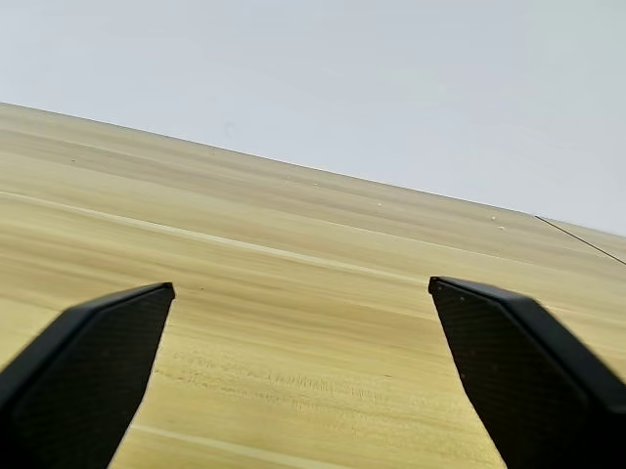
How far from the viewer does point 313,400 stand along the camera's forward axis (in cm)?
15.5

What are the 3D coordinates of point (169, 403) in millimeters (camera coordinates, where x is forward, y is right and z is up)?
(138, -66, -70)

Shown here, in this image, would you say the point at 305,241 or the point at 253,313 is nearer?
the point at 253,313

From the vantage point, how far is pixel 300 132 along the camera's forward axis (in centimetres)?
54.9

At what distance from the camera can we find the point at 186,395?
0.468ft

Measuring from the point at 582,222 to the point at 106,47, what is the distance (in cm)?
93.6

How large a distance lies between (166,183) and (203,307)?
0.772 feet

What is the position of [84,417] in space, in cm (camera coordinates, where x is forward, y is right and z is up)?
(5.9, -4.5, -3.3)

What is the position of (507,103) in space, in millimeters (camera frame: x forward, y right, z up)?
(496, 326, 249)

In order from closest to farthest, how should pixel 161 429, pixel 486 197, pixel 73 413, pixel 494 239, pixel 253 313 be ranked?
1. pixel 73 413
2. pixel 161 429
3. pixel 253 313
4. pixel 494 239
5. pixel 486 197

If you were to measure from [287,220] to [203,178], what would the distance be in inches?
5.87

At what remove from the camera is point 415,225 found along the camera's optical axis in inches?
16.47

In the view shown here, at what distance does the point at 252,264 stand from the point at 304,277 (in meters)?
0.045

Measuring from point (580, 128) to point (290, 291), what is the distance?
59.5cm

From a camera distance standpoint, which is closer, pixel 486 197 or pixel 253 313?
pixel 253 313

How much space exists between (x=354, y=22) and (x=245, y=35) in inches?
6.93

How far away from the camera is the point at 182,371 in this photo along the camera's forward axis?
0.153m

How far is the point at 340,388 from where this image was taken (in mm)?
164

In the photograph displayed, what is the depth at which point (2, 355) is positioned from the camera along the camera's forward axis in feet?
0.459

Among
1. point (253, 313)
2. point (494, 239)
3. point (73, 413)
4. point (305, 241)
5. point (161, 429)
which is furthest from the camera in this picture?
point (494, 239)

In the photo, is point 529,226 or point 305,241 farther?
point 529,226

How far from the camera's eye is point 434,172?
56.1cm

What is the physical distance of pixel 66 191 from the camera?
293 mm
